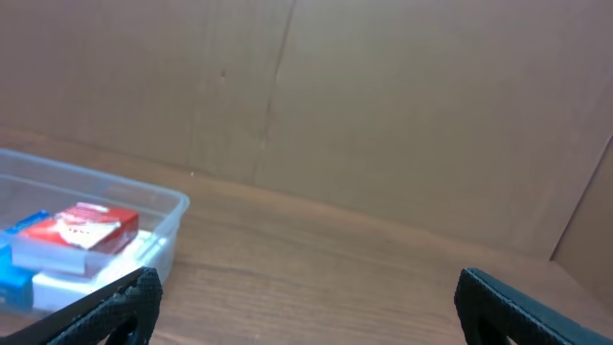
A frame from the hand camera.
the container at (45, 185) approach-axis distance ahead of gripper = 10.6 inches
side shift to align with the container = 12.8 inches to the left
